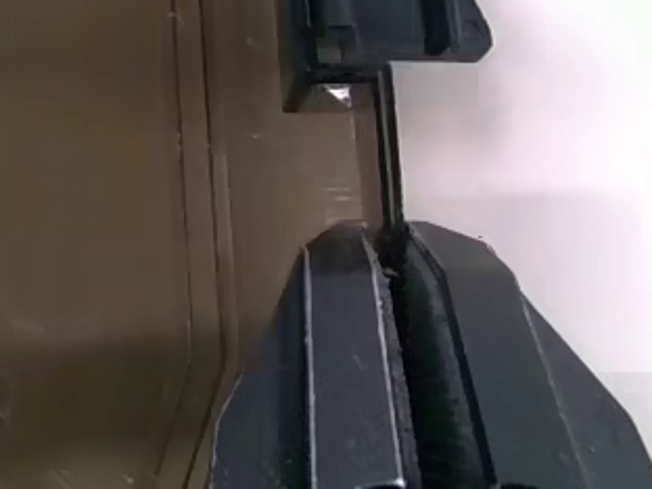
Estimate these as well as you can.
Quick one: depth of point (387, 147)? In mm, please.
110 millimeters.
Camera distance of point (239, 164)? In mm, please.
114 millimeters.
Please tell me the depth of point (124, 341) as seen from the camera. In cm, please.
10.8 centimeters.
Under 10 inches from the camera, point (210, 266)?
Yes.
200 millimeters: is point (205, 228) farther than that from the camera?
No.
